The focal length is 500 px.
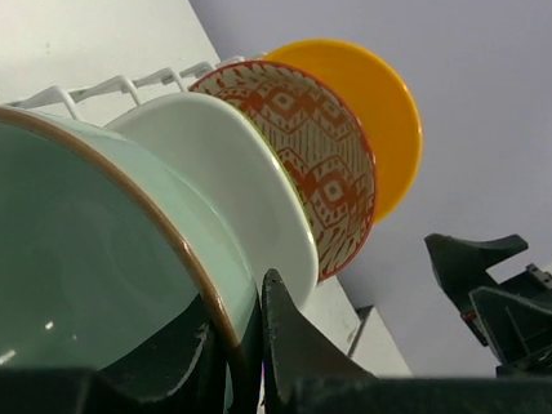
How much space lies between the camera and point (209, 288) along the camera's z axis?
10.7 centimetres

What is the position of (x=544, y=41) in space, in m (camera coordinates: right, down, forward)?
(0.370, -0.227, 0.694)

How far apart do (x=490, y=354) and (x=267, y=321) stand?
35.41 inches

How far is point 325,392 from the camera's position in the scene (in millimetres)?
38

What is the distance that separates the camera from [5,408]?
0.105ft

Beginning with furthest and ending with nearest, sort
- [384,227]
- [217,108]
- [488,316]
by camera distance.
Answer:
1. [384,227]
2. [488,316]
3. [217,108]

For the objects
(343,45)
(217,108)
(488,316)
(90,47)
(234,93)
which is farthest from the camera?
(90,47)

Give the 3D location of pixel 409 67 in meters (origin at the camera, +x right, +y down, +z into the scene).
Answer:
(0.204, -0.213, 0.774)

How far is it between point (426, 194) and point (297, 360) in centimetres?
79.1

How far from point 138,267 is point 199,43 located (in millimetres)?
700

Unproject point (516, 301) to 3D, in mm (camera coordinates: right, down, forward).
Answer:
(204, 80, 426)

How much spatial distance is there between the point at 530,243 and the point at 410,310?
9.42 inches

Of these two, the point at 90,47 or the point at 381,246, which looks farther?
the point at 381,246

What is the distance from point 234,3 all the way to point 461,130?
1.392 ft

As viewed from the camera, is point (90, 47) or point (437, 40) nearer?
point (90, 47)

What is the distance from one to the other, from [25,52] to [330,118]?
0.404m

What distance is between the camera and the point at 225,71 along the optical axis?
0.786 feet

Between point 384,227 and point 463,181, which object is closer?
point 463,181

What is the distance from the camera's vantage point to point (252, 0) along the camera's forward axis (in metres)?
0.830

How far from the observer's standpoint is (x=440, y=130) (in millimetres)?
788

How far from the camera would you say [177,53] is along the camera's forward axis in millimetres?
740

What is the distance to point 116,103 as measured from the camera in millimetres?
601

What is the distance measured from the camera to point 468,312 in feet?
1.575
